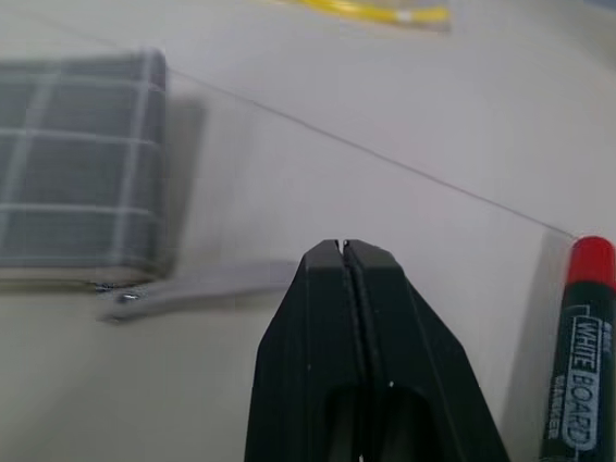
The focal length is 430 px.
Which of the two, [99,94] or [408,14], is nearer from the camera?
[99,94]

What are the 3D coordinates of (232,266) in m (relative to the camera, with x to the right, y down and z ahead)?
(-0.030, 0.014, 0.171)

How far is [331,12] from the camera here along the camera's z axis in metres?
0.368

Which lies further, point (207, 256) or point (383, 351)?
point (207, 256)

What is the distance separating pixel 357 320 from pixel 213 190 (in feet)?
0.481

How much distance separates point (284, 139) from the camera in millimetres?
239

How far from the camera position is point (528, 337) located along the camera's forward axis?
168 mm

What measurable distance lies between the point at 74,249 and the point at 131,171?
41mm

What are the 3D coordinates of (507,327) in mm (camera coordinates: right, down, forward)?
(79, 38, 170)

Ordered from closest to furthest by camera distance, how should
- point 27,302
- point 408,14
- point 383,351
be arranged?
point 383,351 < point 27,302 < point 408,14

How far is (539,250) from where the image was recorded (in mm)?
201

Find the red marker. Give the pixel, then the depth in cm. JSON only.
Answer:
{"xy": [579, 349], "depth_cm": 15.1}

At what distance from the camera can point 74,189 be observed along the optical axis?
163 millimetres

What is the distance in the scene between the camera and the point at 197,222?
18.4 cm

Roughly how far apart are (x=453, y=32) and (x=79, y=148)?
32.5 cm

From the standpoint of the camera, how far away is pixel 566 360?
150 millimetres

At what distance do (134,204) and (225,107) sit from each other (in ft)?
0.364

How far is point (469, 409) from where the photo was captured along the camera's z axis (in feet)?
0.189
